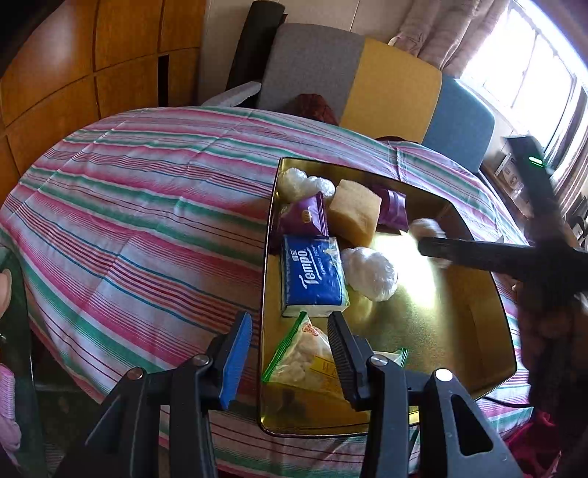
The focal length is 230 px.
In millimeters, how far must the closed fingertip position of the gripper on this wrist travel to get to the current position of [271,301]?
64

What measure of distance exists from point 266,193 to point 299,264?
0.136 meters

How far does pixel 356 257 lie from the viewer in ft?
0.653

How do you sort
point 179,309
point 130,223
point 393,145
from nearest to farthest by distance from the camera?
1. point 179,309
2. point 130,223
3. point 393,145

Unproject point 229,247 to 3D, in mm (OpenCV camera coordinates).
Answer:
(-60, -9, 224)

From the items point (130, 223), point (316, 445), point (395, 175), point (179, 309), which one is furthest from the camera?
point (395, 175)

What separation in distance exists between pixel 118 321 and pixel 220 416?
0.119 meters

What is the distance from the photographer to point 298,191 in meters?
0.239

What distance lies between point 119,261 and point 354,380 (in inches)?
9.21

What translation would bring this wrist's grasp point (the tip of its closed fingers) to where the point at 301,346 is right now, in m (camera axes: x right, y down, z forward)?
(0.009, 0.027, 0.018)

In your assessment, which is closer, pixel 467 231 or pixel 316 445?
pixel 316 445

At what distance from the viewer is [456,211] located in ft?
0.882

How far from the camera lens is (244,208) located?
26.2cm

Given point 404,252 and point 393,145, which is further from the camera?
point 393,145

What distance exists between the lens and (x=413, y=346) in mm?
191

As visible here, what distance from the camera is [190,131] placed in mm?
369

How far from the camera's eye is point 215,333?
0.170m

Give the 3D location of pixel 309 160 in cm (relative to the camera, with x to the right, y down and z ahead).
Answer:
(2.6, -11.9, 26.0)

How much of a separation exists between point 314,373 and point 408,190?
0.899 ft

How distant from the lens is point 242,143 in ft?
1.170

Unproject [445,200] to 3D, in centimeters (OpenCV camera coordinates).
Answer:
(24.5, -8.8, 28.3)

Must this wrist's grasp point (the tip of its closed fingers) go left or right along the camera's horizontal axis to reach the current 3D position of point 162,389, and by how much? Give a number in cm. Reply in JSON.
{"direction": "left", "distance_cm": 4.3}

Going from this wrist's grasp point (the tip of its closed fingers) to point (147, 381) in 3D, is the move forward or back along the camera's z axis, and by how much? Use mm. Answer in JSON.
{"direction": "back", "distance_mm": 71}

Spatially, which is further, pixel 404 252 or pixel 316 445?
pixel 404 252

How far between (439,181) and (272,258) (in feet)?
1.541

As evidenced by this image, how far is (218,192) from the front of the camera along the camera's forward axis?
0.892 feet

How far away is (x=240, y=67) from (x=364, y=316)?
113.0 cm
